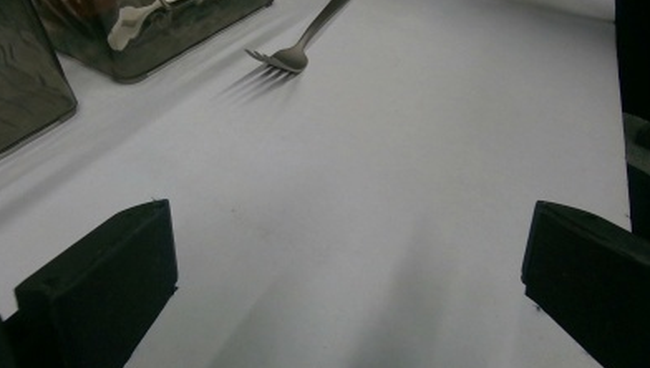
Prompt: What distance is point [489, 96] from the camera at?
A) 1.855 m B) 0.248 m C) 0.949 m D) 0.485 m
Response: B

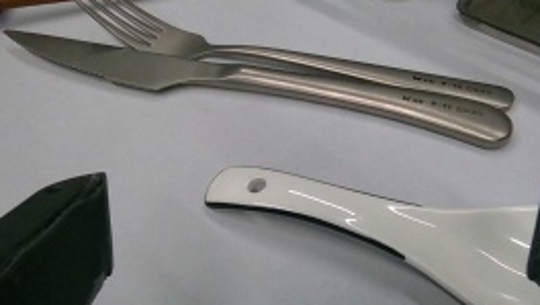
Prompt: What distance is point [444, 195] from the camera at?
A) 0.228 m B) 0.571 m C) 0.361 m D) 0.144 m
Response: D

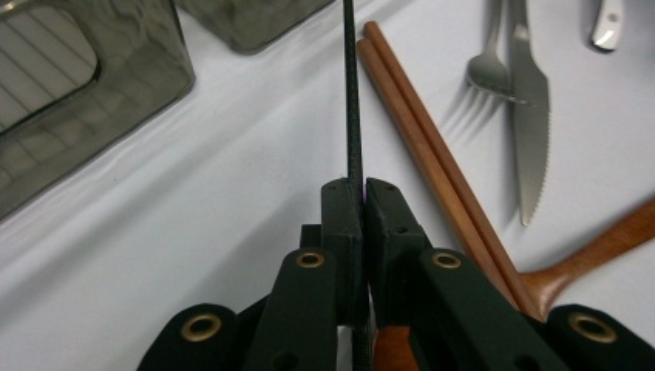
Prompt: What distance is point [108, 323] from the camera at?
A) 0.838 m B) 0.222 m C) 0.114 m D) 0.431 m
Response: C

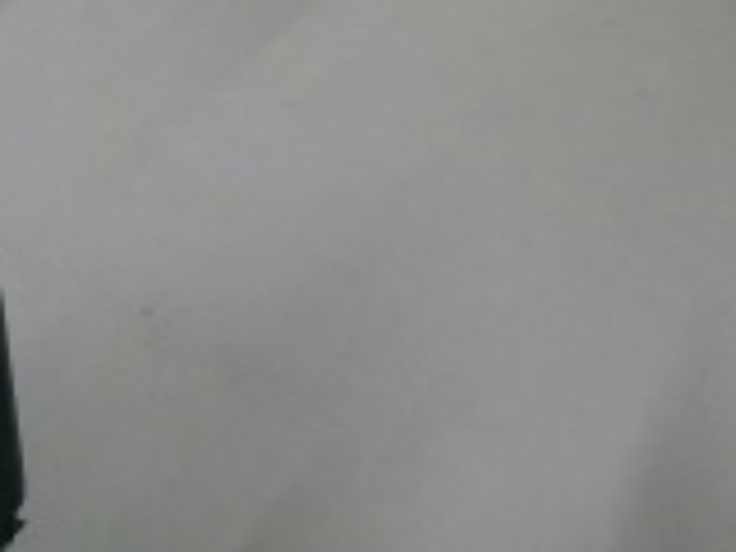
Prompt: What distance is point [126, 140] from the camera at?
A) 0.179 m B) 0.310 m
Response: A

